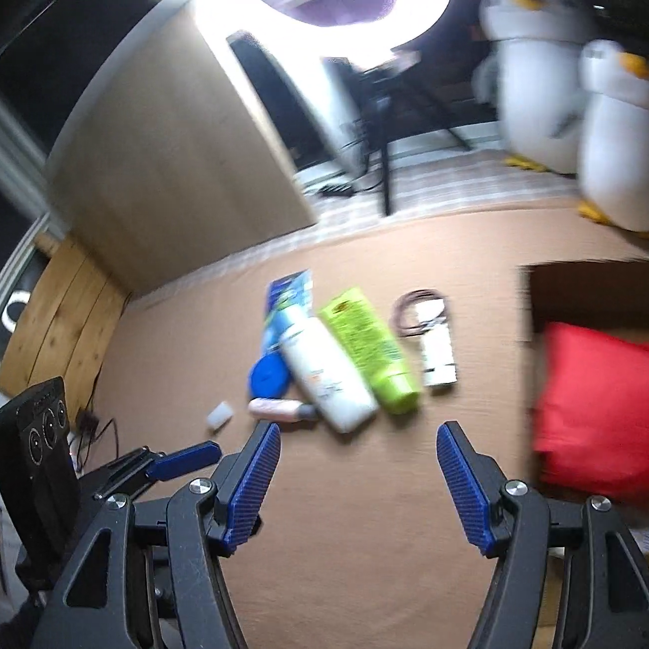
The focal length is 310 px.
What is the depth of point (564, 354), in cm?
17.0
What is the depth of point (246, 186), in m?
0.391
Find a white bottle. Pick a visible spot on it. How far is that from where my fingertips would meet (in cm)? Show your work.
Where the fingertips would meet: pixel (359, 432), depth ≈ 12.9 cm
White bottle: pixel (320, 366), depth ≈ 26.7 cm
Forward = object depth - fingertip depth = 26.7 - 12.9 = 13.8 cm
Right of the fingertips ≈ -3.3 cm
Down from the fingertips ≈ -2.0 cm
Total distance = √(forward² + right² + down²) = √(13.8² + (-3.3)² + (-2.0)²) = 14.3 cm
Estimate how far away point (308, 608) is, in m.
0.189
